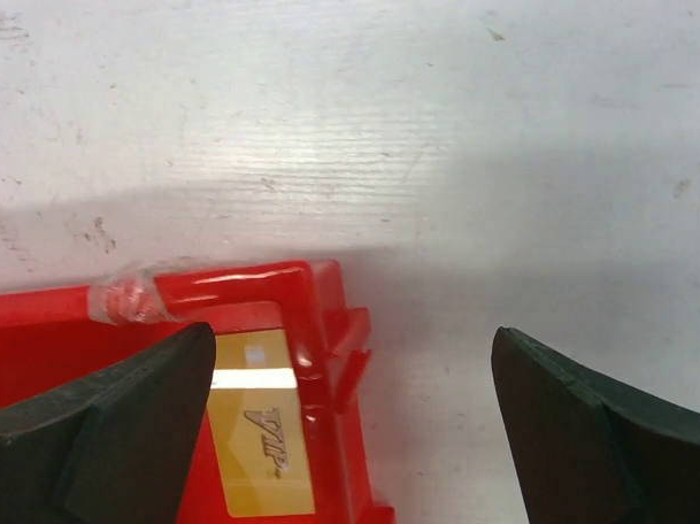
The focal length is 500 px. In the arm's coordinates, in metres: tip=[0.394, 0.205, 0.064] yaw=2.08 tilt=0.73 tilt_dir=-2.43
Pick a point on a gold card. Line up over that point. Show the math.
Gold card: at (263, 426)
Going straight down, the gripper lands at: (351, 336)
Error right in the image ≈ -0.051 m
Error up in the image ≈ -0.060 m
Image right, in the arm's axes = (cos(yaw), sin(yaw)) = (cos(2.08), sin(2.08)) = (-0.487, 0.873)
Image up, in the arm's axes = (-sin(yaw), cos(yaw)) = (-0.873, -0.487)
Move = error right × image right + error up × image up = -0.051 × (-0.487, 0.873) + (-0.060) × (-0.873, -0.487) = (0.077, -0.015) m
Goal = tip + move = (0.394, 0.205) + (0.077, -0.015) = (0.471, 0.190) m
Distance to move = √(0.077² + (-0.015)²) = 0.078 m
Already lined up (within 0.02 m)? 0.078 ≥ 0.02, so no
